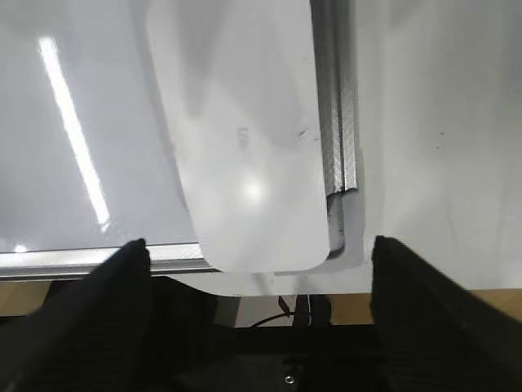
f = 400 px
Prompt: Going 25 cm along the direction the fingers point: short of the board located at <82, 122> still?
Response: No

Prompt: Do we move right or left to line up with the board located at <82, 122>? Tell me briefly.
Response: left

Prompt: how far sideways is the eraser located at <245, 139> from the tool tip
Tell me briefly.
Response: Best guess: 0.4 cm to the left.

Prompt: Seen from my wrist camera, is the board located at <82, 122> above or below my line, and how far? Tell me briefly.
Response: 1.6 cm up in the wrist view.

Prompt: How far ahead, along the approach direction, is the eraser located at <245, 139> from the gripper fingers? Tell me briefly.
Response: Around 5.9 cm to go.

Prompt: image from the wrist: is it up or down to get on the eraser located at <245, 139>
Tell me briefly.
Response: Move the hand up.

